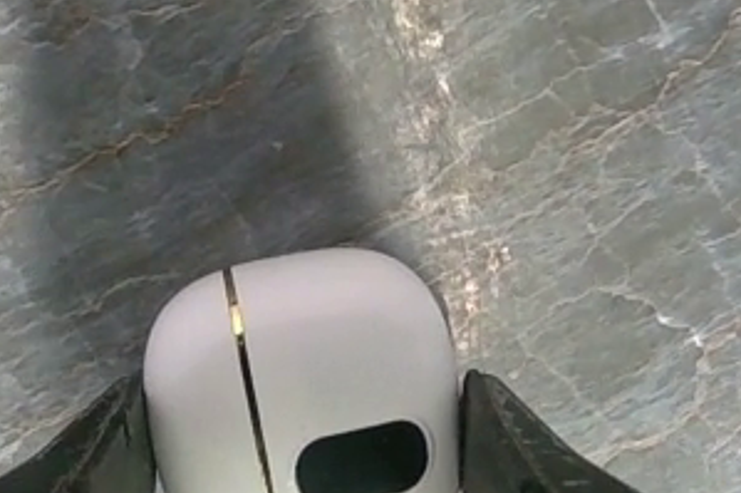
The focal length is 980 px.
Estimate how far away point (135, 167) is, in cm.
13.8
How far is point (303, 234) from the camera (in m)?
0.15
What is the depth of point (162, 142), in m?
0.14
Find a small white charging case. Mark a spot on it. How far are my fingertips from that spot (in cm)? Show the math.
Where the fingertips would meet: pixel (313, 402), depth ≈ 14.9 cm
Small white charging case: pixel (301, 375), depth ≈ 13.0 cm
Ahead = object depth - fingertip depth = 13.0 - 14.9 = -1.9 cm
Right of the fingertips ≈ -0.1 cm
Down from the fingertips ≈ -0.6 cm
Distance = sqrt(ahead^2 + right^2 + down^2) = sqrt((-1.9)^2 + (-0.1)^2 + (-0.6)^2) = 2.0 cm
